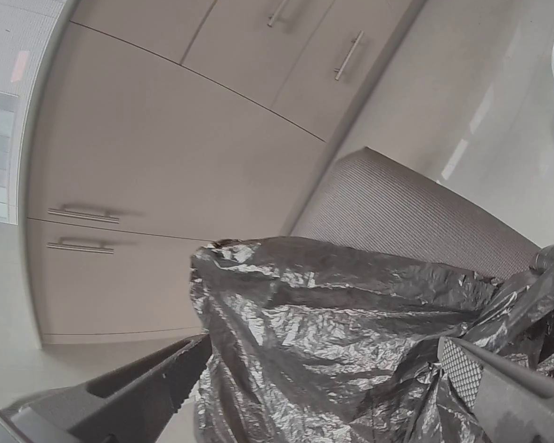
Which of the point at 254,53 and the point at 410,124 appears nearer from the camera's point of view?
the point at 254,53

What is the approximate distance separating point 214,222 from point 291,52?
0.451 meters

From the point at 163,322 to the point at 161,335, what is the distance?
64mm

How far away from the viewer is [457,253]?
14.3 centimetres

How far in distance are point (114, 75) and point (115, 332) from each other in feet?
2.196

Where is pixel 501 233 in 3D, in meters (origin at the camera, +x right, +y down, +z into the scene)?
(0.156, 0.009, 0.128)

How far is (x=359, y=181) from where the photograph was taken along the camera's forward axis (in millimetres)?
211

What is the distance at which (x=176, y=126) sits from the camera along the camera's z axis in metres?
0.465

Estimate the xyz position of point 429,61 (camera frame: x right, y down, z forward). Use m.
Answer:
(0.443, -0.494, 0.566)

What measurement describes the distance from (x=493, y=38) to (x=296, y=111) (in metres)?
0.618

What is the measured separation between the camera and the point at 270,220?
73.9cm

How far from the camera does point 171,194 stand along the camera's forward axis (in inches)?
21.23

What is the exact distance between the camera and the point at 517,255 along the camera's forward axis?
0.372ft

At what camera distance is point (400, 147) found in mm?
622

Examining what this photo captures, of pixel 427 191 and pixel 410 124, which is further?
pixel 410 124

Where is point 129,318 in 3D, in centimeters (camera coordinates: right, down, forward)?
(-43.9, 28.0, 64.8)

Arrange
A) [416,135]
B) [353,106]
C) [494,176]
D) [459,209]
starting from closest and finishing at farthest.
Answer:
[459,209], [494,176], [416,135], [353,106]

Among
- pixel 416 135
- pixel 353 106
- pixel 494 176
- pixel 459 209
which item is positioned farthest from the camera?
pixel 353 106

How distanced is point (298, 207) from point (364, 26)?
586mm

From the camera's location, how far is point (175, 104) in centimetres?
43.9

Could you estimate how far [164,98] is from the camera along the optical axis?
16.67 inches

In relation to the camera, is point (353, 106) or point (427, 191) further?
point (353, 106)

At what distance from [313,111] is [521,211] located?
1.841ft
